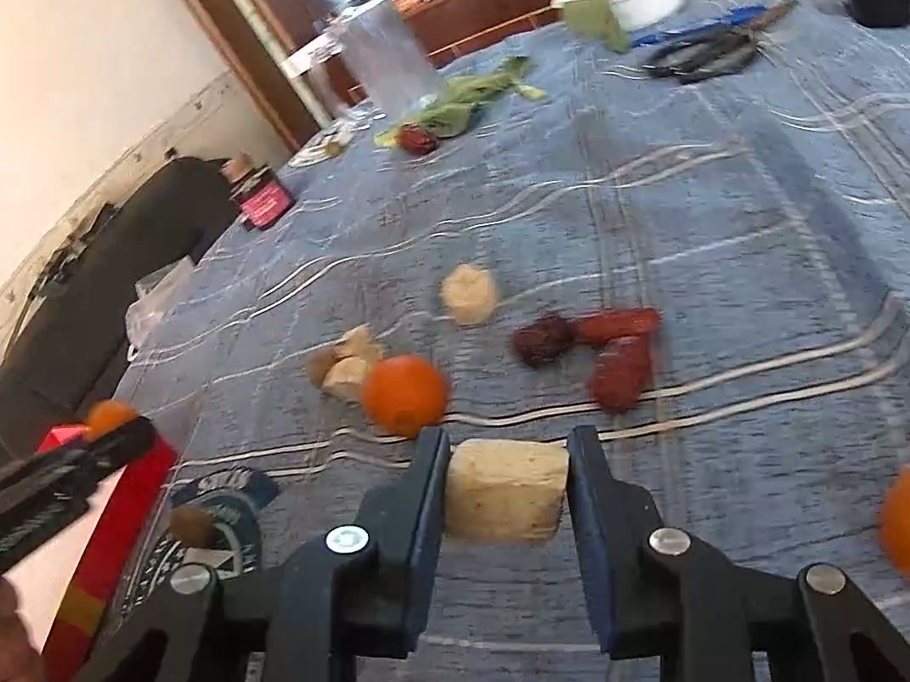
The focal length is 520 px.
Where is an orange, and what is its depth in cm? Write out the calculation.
Location: (404, 397)
Edges: (364, 381), (445, 407)
Size in pixels = √((445 − 364)² + (407 − 381)²) = 85 px
Real size ≈ 3.4 cm
Depth = focal length × real size ÷ size in pixels = 520 × 3.4 ÷ 85 = 20.8 cm
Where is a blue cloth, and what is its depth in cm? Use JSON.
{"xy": [899, 245], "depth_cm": 15.8}
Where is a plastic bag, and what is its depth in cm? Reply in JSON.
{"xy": [158, 290], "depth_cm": 84.7}
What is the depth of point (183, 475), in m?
0.274
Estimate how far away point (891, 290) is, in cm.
13.2
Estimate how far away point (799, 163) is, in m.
0.195
